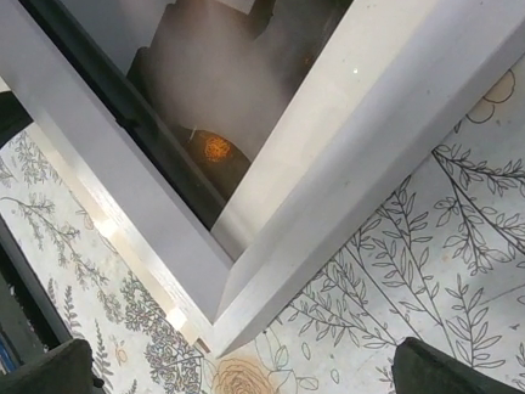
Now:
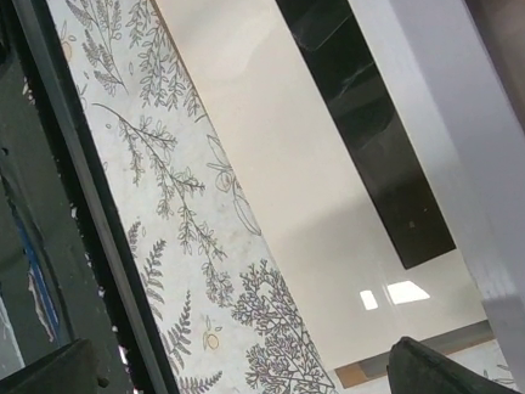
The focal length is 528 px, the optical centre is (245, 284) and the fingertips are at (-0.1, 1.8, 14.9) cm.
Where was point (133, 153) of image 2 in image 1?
[33, 225]
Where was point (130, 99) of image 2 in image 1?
[20, 185]
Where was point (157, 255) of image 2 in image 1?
[69, 300]
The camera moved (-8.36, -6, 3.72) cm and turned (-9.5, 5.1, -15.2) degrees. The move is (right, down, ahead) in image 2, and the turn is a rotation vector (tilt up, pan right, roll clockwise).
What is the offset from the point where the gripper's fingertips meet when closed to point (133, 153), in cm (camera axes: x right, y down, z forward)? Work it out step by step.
Match in image 1: (33, 225)
Lens distortion: small
Corrected for the turn = (33, 225) rotated by (9.5, -5.1, 15.2) degrees = (3, 65)
Shift in x = 3 - 133 = -130 px
Pixels from centre = 3 - 245 = -242 px
Depth = (focal length * move right - pixels from centre * move ahead) / shift = (528 * (-8.36) - (-242) * 3.72) / (-130) = (-4414.08 - (-900.24)) / (-130) = -3513.84 / (-130) = 27.0 cm
Right of the camera = (x - centre x) * depth / focal length = (133 - 245) * 27.0 / 528 = -5.7 cm
Down from the camera = (y - centre y) * depth / focal length = (153 - 284) * 27.0 / 528 = -6.7 cm
From the fingertips = (right, down, depth) - fingertips = (-5.7, -6.7, 27.0) - (-0.1, 1.8, 14.9) = (-5.6, -8.5, 12.1) cm
Between the fingers? no
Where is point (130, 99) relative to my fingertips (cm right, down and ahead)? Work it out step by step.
Match in image 1: (20, 185)
Lens distortion: small
Corrected for the turn = (20, 185) rotated by (9.5, -5.1, 15.2) degrees = (-2, 16)
Shift in x = -2 - 130 = -132 px
Pixels from centre = -2 - 245 = -247 px
Depth = (focal length * move right - pixels from centre * move ahead) / shift = (528 * (-8.36) - (-247) * 3.72) / (-132) = (-4414.08 - (-918.84)) / (-132) = -3495.24 / (-132) = 26.5 cm
Right of the camera = (x - centre x) * depth / focal length = (130 - 245) * 26.5 / 528 = -5.8 cm
Down from the camera = (y - centre y) * depth / focal length = (99 - 284) * 26.5 / 528 = -9.3 cm
From the fingertips = (right, down, depth) - fingertips = (-5.8, -9.3, 26.5) - (-0.1, 1.8, 14.9) = (-5.7, -11.1, 11.6) cm
Between the fingers? no
